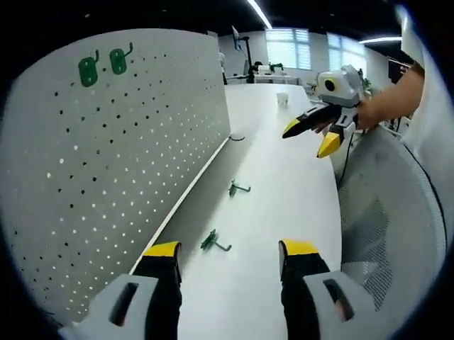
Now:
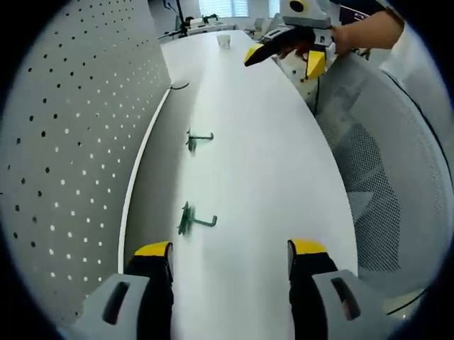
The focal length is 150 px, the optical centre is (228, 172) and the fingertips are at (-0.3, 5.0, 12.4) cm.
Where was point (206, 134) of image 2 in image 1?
[245, 186]
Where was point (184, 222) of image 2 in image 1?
[208, 242]
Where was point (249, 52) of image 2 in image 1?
[288, 125]
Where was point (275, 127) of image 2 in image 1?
[299, 192]
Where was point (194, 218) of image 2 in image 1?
[216, 241]
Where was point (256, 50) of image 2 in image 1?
[293, 125]
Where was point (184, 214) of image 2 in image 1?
[210, 236]
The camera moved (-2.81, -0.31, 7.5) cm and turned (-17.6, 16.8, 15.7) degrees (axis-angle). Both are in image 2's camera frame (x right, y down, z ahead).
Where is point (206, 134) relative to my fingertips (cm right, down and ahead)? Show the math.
Same point in image 1: (245, 186)
Lens distortion: small
Without the rotation = (245, 186) rotated by (17.6, -16.8, -15.7) degrees = (197, 140)
Shift in x = 197 - 206 = -9 px, too small to triangulate
Depth ≈ 26.2 cm
Right of the camera ≈ -4.1 cm
Down from the camera ≈ -6.9 cm
From the fingertips = (right, down, depth) - fingertips = (-4.1, -6.9, 26.2) - (-0.3, 5.0, 12.4) = (-3.8, -11.9, 13.8) cm
Between the fingers? no
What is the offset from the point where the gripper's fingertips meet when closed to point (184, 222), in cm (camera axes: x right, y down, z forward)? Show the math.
Same point in image 1: (208, 242)
Lens distortion: too large to triangulate
Depth ≈ 18.0 cm
Right of the camera ≈ -5.7 cm
Down from the camera ≈ 6.4 cm
From the fingertips = (right, down, depth) - fingertips = (-5.7, 6.4, 18.0) - (-0.3, 5.0, 12.4) = (-5.4, 1.4, 5.6) cm
Between the fingers? no
